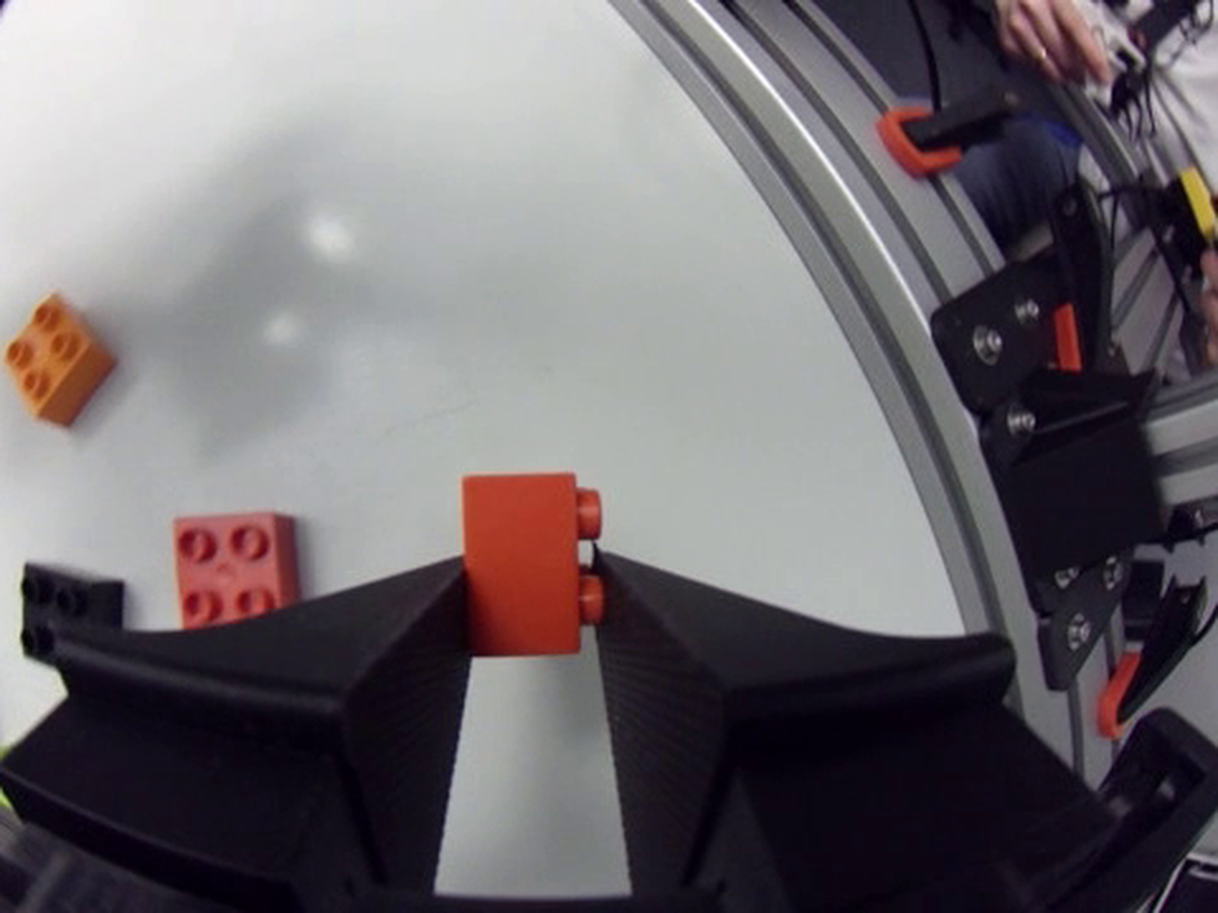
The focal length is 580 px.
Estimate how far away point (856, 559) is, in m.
0.175
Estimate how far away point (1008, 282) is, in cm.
16.1
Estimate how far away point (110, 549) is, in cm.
14.4
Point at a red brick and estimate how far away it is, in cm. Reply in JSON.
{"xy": [523, 564], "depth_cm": 10.8}
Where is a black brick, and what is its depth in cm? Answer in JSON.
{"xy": [69, 604], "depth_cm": 12.0}
